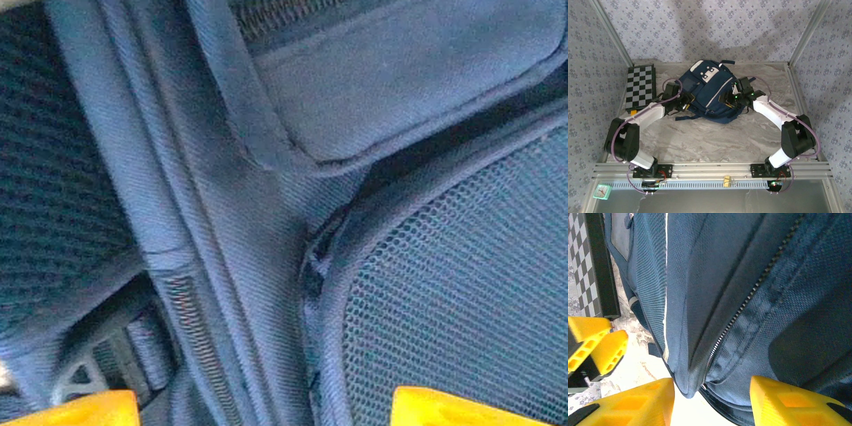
Follow the gripper's pointing line: does it get within 0.04 meters of the zipped pocket at pixel (399, 8)?
Answer:
no
Is the grey buckle at pixel (117, 361) on the gripper's right or left side?
Answer:
left
